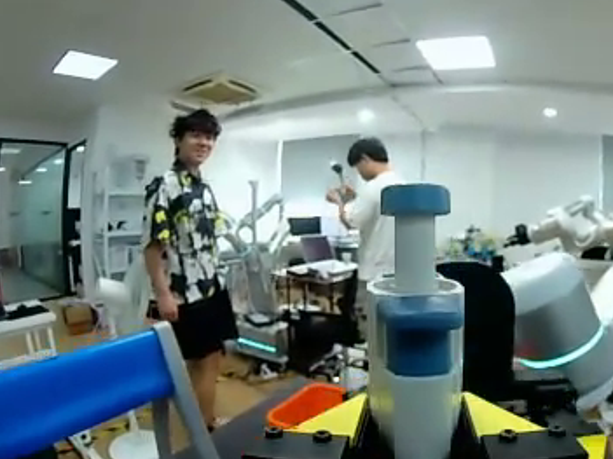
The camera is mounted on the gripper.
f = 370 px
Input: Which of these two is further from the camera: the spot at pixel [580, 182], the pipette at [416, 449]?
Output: The spot at pixel [580, 182]
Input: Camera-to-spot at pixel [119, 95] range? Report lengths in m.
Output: Approximately 3.96 metres
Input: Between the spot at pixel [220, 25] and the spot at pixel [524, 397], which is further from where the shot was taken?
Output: The spot at pixel [220, 25]
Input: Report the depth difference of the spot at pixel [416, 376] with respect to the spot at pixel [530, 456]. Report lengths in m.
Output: Approximately 0.02 metres
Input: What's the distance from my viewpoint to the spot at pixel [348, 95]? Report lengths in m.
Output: Approximately 4.13 metres
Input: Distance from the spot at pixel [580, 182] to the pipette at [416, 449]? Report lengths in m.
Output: Approximately 5.37 metres
